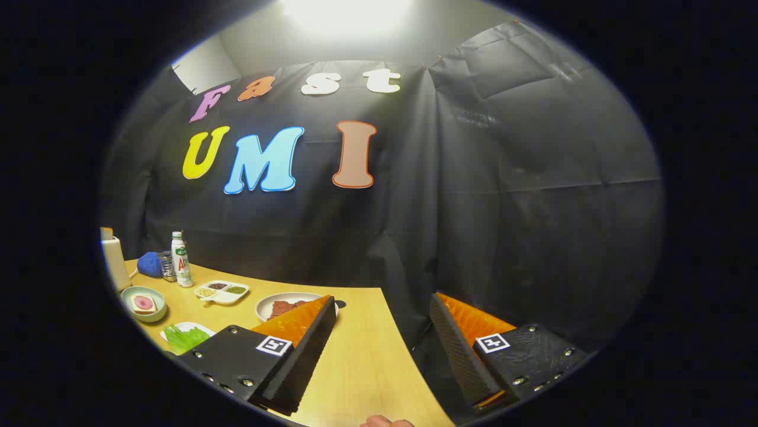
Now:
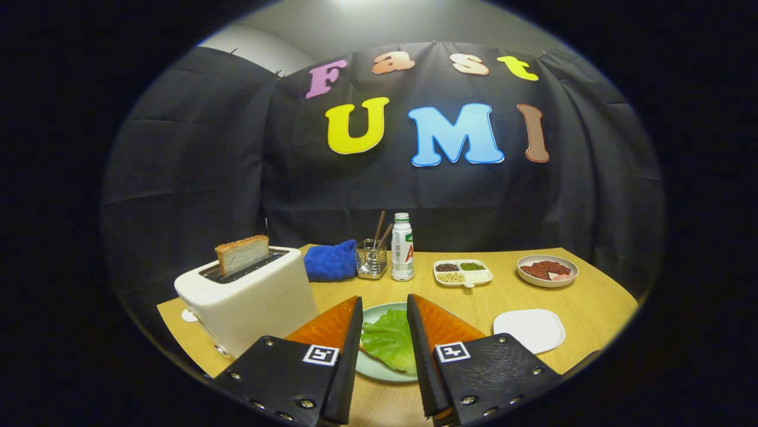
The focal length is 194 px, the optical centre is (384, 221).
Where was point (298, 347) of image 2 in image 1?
on the gripper
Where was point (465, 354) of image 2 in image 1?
on the gripper
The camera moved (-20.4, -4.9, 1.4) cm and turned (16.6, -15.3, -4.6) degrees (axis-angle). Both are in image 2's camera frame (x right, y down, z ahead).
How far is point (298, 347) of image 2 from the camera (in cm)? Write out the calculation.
Match in image 1: it moves with the camera, so can't triangulate
Depth ≈ 6.0 cm
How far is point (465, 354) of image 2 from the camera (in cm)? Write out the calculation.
Match in image 1: it moves with the camera, so can't triangulate
Depth ≈ 5.5 cm
